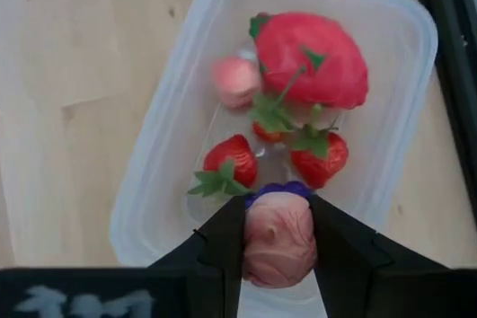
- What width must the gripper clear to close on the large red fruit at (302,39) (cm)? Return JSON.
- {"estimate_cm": 5.6}
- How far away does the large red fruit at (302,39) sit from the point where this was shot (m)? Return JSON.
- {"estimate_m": 0.149}
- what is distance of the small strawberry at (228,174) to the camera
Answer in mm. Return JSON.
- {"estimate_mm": 158}
